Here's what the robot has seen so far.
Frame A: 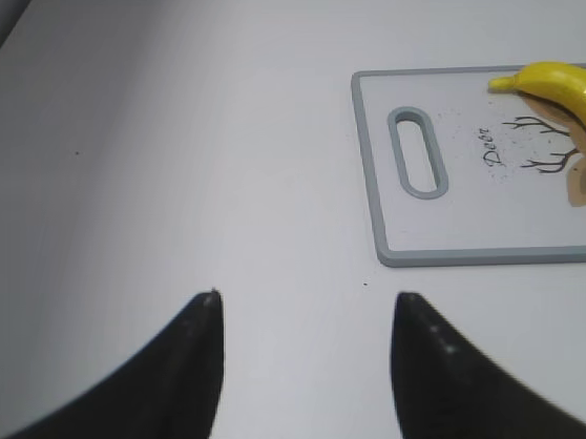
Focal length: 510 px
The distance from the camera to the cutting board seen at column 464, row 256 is 0.39 metres.
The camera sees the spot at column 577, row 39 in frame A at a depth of 0.55 metres.
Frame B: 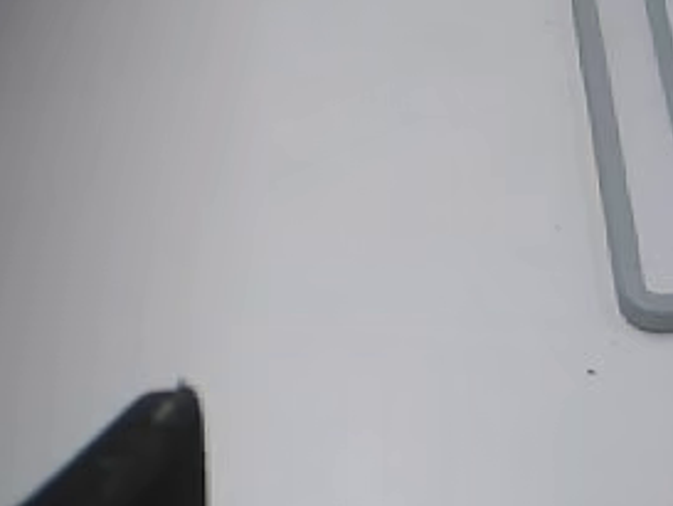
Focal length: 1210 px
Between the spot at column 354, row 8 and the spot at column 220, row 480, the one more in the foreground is the spot at column 220, row 480.
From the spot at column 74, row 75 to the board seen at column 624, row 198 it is 0.22 metres.
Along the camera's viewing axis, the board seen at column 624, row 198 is 0.41 metres out.
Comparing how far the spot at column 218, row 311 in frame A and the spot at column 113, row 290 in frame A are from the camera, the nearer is the spot at column 218, row 311 in frame A.
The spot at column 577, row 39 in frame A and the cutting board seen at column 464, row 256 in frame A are 0.33 metres apart.
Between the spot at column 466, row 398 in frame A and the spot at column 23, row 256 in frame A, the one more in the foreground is the spot at column 466, row 398 in frame A.
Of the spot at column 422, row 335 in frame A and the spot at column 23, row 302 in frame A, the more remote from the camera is the spot at column 23, row 302 in frame A.
